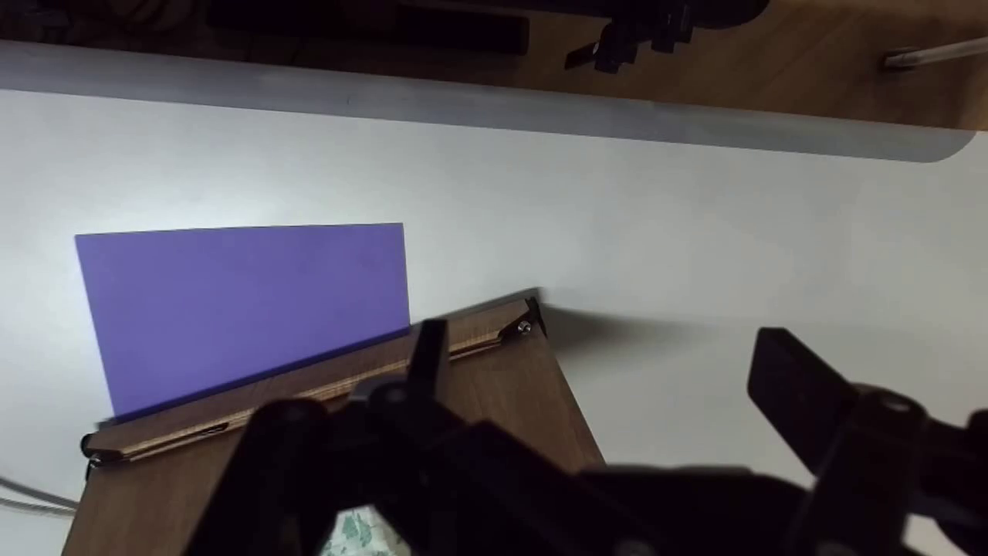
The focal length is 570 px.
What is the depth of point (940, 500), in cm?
11.5
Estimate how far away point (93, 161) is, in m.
0.439
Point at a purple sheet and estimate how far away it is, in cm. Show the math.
Position in the image: (225, 303)
Edges: (95, 327), (404, 259)
Span in the image = √((404 - 95)² + (327 - 259)²) = 316 px
Physical span ≈ 26.2 cm
Depth = focal length × physical span / span in the image = 570 × 26.2 / 316 = 47.3 cm
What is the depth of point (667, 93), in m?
1.282
